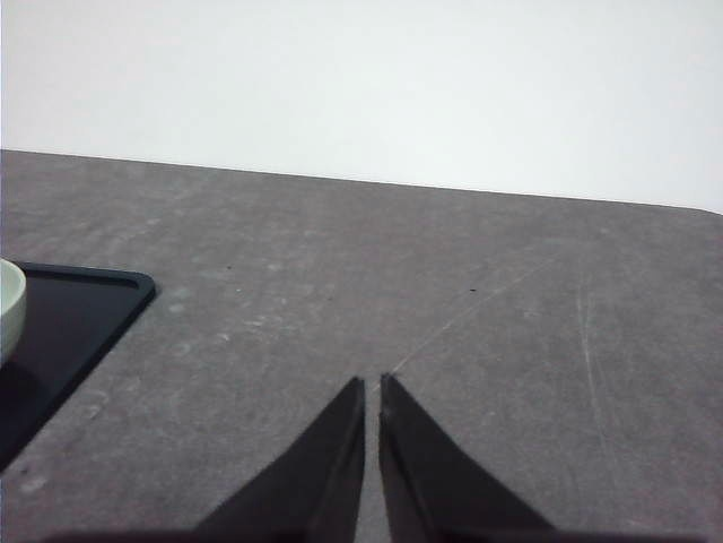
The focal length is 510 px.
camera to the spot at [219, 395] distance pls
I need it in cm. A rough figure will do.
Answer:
Looks like 32 centimeters.
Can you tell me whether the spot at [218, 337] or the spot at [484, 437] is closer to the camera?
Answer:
Closer: the spot at [484, 437]
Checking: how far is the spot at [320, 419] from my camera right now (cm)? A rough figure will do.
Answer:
The depth is 10 centimeters.
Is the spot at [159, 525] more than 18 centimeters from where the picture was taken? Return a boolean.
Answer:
true
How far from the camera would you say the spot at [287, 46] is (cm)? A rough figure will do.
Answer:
Roughly 65 centimeters.
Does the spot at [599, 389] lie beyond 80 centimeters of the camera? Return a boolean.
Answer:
false
